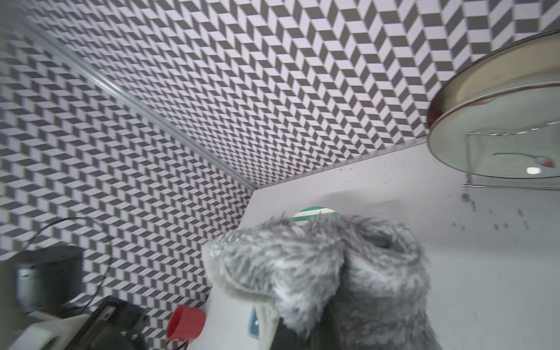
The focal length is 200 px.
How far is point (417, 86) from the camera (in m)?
0.371
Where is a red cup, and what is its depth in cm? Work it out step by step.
Position in the image: (185, 326)
Endpoints: (169, 321), (202, 329)
Span in pixels = √((202 − 169)² + (329 − 321)²) = 34 px
Physical span ≈ 10.8 cm
Depth = focal length × physical span / span in pixels = 200 × 10.8 / 34 = 63.5 cm
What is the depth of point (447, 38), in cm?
30.0
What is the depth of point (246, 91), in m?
0.511
